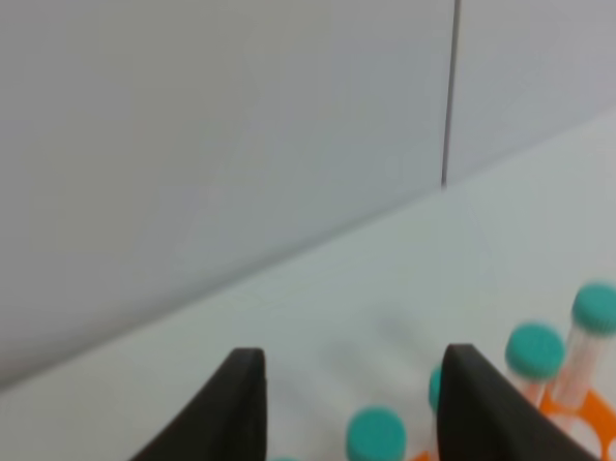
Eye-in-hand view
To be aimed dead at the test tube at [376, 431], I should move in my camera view down.
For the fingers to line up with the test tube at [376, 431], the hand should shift 0.4 in right.
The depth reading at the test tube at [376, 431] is 7.9 in.
